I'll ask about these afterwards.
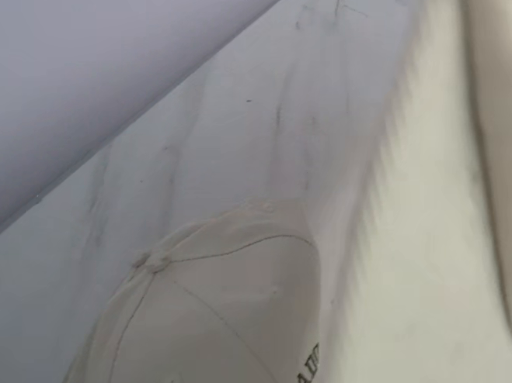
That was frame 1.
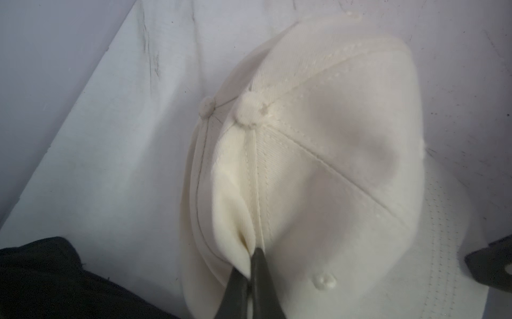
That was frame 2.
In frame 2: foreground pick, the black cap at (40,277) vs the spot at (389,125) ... spot at (389,125)
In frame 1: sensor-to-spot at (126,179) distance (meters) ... 0.52
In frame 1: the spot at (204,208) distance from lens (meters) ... 0.49
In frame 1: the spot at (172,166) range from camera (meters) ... 0.52
